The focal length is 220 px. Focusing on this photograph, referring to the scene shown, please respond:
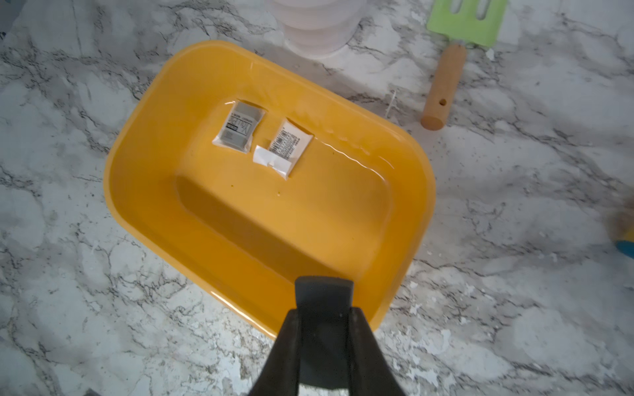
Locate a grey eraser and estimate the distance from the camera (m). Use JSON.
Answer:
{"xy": [324, 295], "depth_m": 0.091}

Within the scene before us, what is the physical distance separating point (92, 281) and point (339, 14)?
354 millimetres

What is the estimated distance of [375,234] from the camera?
21.3 cm

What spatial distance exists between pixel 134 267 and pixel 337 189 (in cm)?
23.0

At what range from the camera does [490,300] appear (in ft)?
0.65

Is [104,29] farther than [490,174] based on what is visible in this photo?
Yes

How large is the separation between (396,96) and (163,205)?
0.26 m

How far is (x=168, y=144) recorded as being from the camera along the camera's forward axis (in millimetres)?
221

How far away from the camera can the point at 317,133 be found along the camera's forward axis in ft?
0.75

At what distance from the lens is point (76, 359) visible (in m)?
0.23

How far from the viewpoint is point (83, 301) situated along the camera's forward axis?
9.31 inches

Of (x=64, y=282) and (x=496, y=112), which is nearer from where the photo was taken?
(x=496, y=112)

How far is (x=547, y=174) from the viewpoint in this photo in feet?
0.68

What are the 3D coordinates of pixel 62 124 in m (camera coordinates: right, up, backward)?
(-0.312, 0.082, -0.270)

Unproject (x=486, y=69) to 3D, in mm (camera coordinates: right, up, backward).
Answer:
(173, 122, -228)

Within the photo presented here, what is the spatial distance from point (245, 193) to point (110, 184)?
0.346 ft

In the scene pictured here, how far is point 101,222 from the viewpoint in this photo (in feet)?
0.81

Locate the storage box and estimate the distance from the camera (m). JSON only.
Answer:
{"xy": [144, 191], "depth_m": 0.201}

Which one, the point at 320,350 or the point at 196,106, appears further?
the point at 196,106
